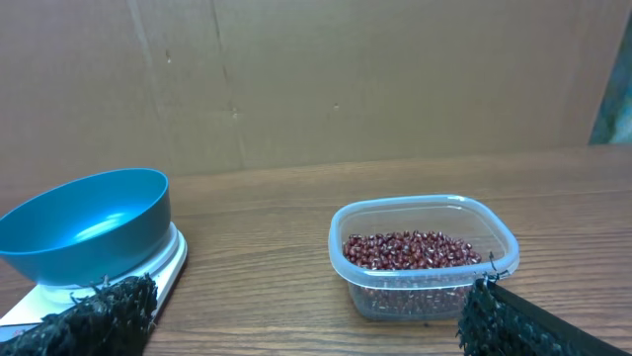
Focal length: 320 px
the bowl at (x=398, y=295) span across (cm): 15
